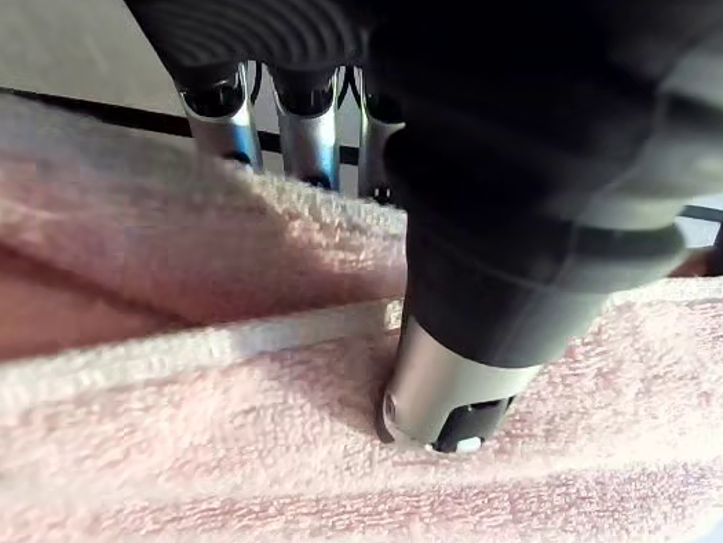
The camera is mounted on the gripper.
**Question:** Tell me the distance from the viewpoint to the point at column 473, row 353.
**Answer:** roughly 7 cm

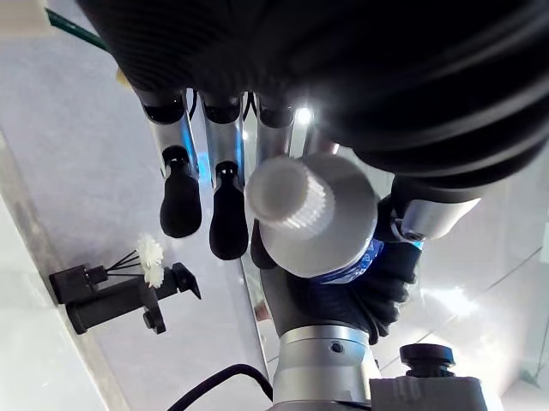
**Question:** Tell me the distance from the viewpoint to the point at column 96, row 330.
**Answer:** roughly 43 cm

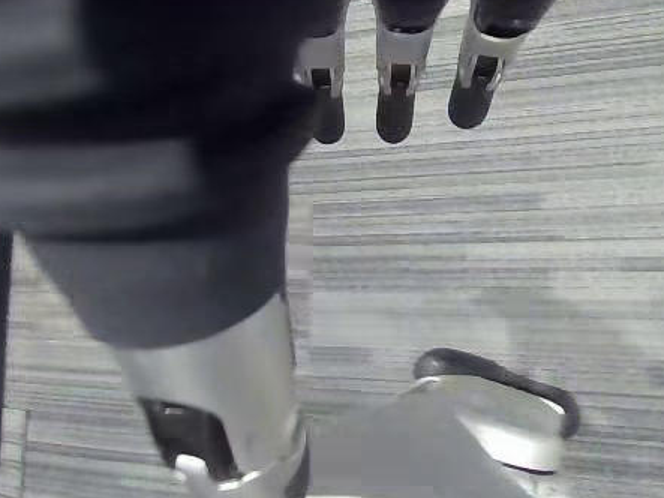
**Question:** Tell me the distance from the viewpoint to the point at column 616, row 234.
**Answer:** roughly 51 cm

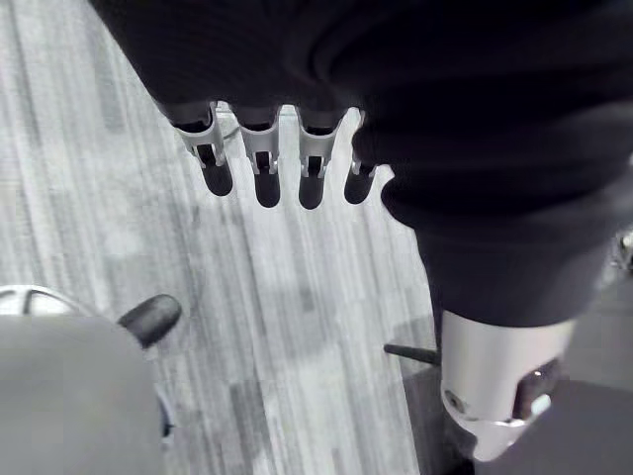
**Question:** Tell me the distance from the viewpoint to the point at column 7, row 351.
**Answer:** roughly 13 cm

